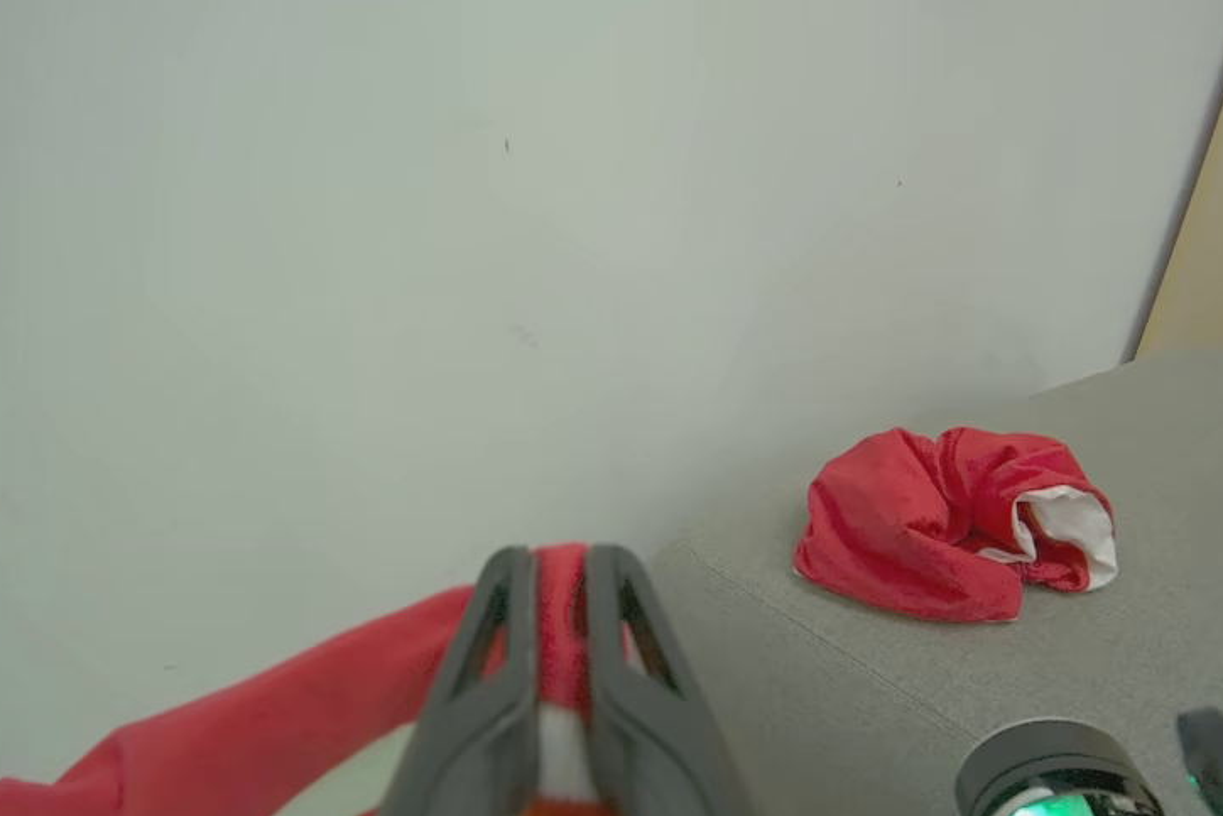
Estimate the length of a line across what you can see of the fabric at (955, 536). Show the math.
Real size ≈ 13.1 cm
Edges: (955, 429), (955, 620)
Apparent size = 620 − 429 = 191 px
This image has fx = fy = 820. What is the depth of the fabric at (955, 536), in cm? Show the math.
Distance = focal length × real size / apparent size = 820 × 13.1 / 191 = 56.2 cm
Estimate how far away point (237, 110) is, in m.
0.556
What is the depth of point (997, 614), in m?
0.520
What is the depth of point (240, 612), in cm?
71.0
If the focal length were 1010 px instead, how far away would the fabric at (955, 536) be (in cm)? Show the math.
Distance = focal length × real size / apparent size = 1010 × 13.1 / 191 = 69.3 cm
